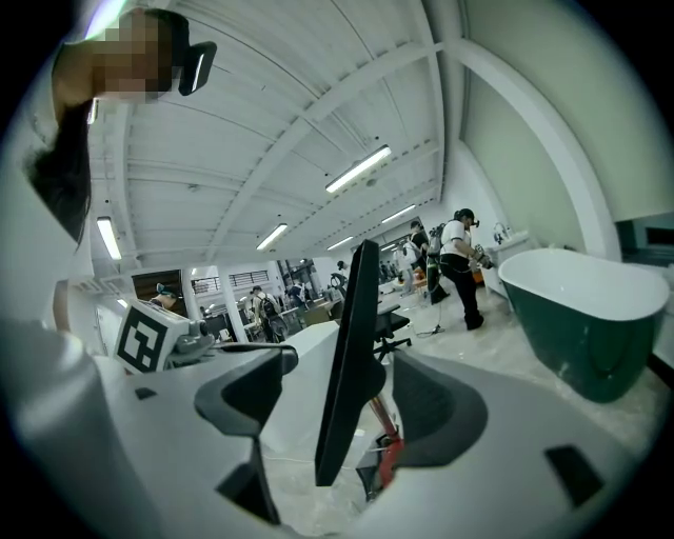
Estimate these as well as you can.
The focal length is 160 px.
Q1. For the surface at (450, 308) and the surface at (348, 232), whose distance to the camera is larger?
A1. the surface at (348, 232)

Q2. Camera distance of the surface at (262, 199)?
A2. 2.56 meters

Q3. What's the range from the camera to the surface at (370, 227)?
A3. 4.54 meters

